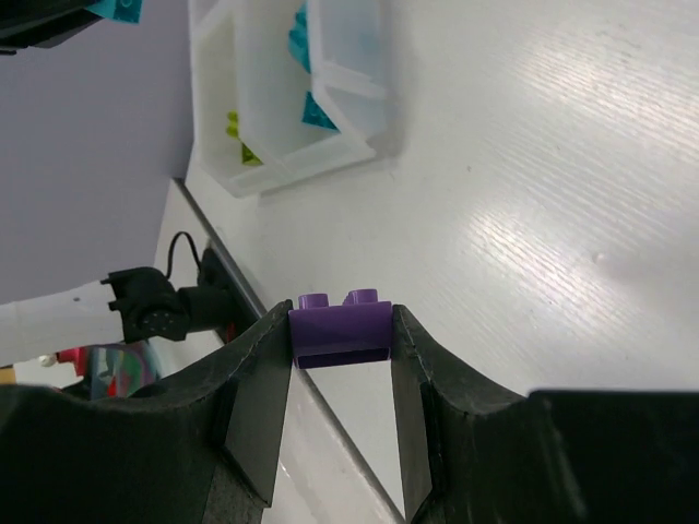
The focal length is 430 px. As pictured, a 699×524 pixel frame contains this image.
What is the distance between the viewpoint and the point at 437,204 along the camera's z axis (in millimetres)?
334

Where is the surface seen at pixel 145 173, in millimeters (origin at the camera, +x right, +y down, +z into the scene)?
(-364, -149, 731)

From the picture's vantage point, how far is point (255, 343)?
10.4 cm

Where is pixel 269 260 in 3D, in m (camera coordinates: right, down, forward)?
(-0.109, 0.001, 0.530)

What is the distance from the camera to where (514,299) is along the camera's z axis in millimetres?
289

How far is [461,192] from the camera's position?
0.317 meters

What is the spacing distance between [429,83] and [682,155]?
18.3cm

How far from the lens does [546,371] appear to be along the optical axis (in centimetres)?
27.3

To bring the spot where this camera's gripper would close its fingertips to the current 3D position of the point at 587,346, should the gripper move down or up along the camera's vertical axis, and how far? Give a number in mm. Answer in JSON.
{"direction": "down", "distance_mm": 34}

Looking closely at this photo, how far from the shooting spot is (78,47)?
0.576 metres

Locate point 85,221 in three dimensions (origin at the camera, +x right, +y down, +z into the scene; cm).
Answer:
(-46.2, -6.6, 72.1)

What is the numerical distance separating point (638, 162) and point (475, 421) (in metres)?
0.245

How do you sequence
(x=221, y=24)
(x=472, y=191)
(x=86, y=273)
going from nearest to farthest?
(x=472, y=191) → (x=221, y=24) → (x=86, y=273)

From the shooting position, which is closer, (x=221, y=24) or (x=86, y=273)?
(x=221, y=24)

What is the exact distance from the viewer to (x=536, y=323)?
0.909 feet

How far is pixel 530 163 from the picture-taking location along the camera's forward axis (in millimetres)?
277

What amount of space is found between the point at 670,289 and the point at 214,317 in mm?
493

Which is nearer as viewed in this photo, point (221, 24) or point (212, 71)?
point (221, 24)

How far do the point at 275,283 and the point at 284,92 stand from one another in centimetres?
21.9

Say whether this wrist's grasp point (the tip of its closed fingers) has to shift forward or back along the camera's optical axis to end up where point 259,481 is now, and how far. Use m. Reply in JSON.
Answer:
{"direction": "back", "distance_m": 0.053}

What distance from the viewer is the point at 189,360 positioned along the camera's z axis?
733 mm

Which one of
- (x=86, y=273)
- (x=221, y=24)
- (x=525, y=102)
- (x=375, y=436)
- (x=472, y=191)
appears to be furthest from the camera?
(x=86, y=273)

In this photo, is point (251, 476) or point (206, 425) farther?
point (251, 476)

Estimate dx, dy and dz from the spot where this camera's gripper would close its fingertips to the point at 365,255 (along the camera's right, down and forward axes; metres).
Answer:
(0.012, -0.022, 0.249)

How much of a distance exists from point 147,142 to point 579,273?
0.686m

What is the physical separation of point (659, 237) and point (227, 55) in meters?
0.457

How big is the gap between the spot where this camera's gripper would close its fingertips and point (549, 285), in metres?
0.175
